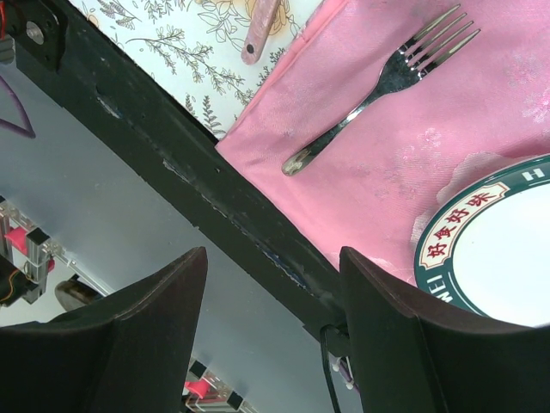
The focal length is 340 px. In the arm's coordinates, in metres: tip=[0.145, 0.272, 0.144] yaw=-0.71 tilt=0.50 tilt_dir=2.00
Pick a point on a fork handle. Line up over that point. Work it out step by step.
Fork handle: pixel (302, 158)
Where the gripper would land: (353, 137)
Gap right in the image: about -0.038 m
Gap up in the image: about -0.026 m
Image right, in the arm's axes = (cos(yaw), sin(yaw)) = (cos(-0.71), sin(-0.71)) = (0.758, -0.652)
Image up, in the arm's axes = (-sin(yaw), cos(yaw)) = (0.652, 0.758)
Move = gap right * image right + gap up * image up = -0.038 * (0.758, -0.652) + (-0.026) * (0.652, 0.758) = (-0.046, 0.005) m
Target = tip + move = (0.145, 0.272) + (-0.046, 0.005) = (0.099, 0.277) m
Distance to move = sqrt((-0.046)^2 + 0.005^2) = 0.046 m
Lined up already (within 0.02 m)? 0.046 >= 0.02, so no
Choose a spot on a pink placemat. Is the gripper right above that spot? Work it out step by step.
Pink placemat: pixel (476, 116)
Where the gripper would land: (353, 137)
Gap right in the image: about 0.070 m
Gap up in the image: about 0.029 m
Image right, in the arm's axes = (cos(yaw), sin(yaw)) = (cos(-0.71), sin(-0.71)) = (0.758, -0.652)
Image up, in the arm's axes = (-sin(yaw), cos(yaw)) = (0.652, 0.758)
Move = gap right * image right + gap up * image up = 0.070 * (0.758, -0.652) + 0.029 * (0.652, 0.758) = (0.072, -0.024) m
Target = tip + move = (0.145, 0.272) + (0.072, -0.024) = (0.217, 0.248) m
Distance to move = sqrt(0.072^2 + (-0.024)^2) = 0.076 m
Lined up (within 0.02 m)? 0.076 >= 0.02, so no
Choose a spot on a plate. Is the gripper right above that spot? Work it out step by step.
Plate: pixel (482, 257)
Where the gripper would land: (353, 137)
Gap right in the image: about 0.107 m
Gap up in the image: about -0.072 m
Image right, in the arm's axes = (cos(yaw), sin(yaw)) = (cos(-0.71), sin(-0.71)) = (0.758, -0.652)
Image up, in the arm's axes = (-sin(yaw), cos(yaw)) = (0.652, 0.758)
Move = gap right * image right + gap up * image up = 0.107 * (0.758, -0.652) + (-0.072) * (0.652, 0.758) = (0.034, -0.124) m
Target = tip + move = (0.145, 0.272) + (0.034, -0.124) = (0.179, 0.148) m
Distance to move = sqrt(0.034^2 + (-0.124)^2) = 0.129 m
Lined up (within 0.02 m)? 0.129 >= 0.02, so no
